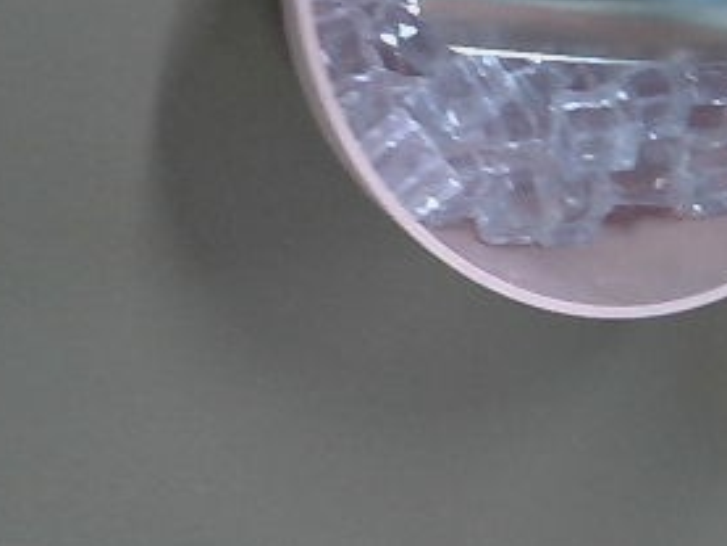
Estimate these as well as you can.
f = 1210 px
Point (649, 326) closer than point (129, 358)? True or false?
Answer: False.
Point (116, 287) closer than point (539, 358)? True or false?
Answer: True.
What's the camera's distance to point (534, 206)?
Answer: 38.7 cm or so.
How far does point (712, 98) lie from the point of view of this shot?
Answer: It's 39.2 cm away.
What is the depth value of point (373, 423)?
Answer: Somewhere near 42.8 cm.
